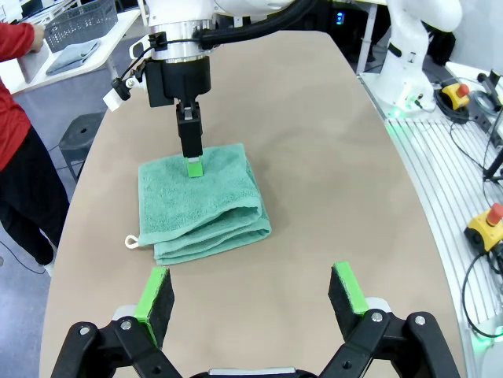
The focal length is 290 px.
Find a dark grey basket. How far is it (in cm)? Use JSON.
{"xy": [86, 23], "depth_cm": 83.9}
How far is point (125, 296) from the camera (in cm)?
34.5
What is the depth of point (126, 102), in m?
0.598
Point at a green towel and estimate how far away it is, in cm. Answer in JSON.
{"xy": [210, 214], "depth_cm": 37.1}
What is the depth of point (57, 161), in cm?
175.5
